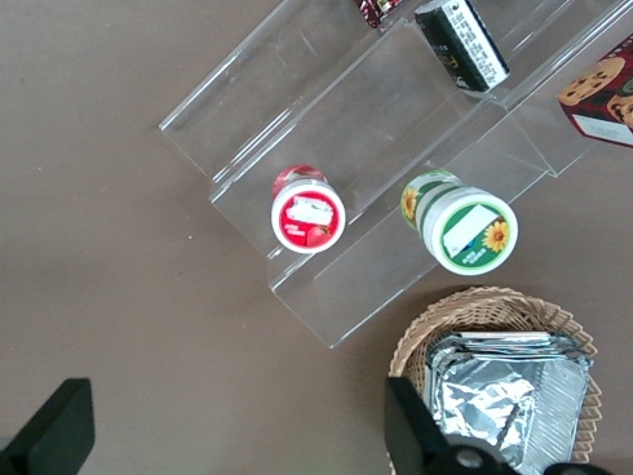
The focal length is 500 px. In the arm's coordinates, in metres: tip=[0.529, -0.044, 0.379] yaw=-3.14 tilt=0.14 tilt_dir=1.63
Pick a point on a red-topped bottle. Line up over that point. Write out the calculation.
Red-topped bottle: pixel (305, 212)
Going straight down, the gripper lands at: (261, 164)
Gap right in the image ~ 0.035 m
Gap up in the image ~ -0.007 m
Image right, in the arm's axes = (cos(yaw), sin(yaw)) = (cos(-3.14), sin(-3.14)) = (-1.000, -0.002)
Image up, in the arm's axes = (-sin(yaw), cos(yaw)) = (0.002, -1.000)
Move = gap right * image right + gap up * image up = 0.035 * (-1.000, -0.002) + (-0.007) * (0.002, -1.000) = (-0.035, 0.007) m
New position = tip + move = (0.529, -0.044) + (-0.035, 0.007) = (0.494, -0.037) m
Length of the move = sqrt((-0.035)**2 + 0.007**2) = 0.036 m
Lined up before moving (within 0.02 m)? 0.036 >= 0.02, so no
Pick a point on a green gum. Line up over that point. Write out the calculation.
Green gum: pixel (460, 222)
Going straight down, the gripper lands at: (261, 164)
Gap right in the image ~ 0.128 m
Gap up in the image ~ 0.002 m
Image right, in the arm's axes = (cos(yaw), sin(yaw)) = (cos(-3.14), sin(-3.14)) = (-1.000, -0.002)
Image up, in the arm's axes = (-sin(yaw), cos(yaw)) = (0.002, -1.000)
Move = gap right * image right + gap up * image up = 0.128 * (-1.000, -0.002) + 0.002 * (0.002, -1.000) = (-0.128, -0.002) m
New position = tip + move = (0.529, -0.044) + (-0.128, -0.002) = (0.401, -0.046) m
Length of the move = sqrt((-0.128)**2 + (-0.002)**2) = 0.128 m
Lined up before moving (within 0.02 m)? 0.128 >= 0.02, so no
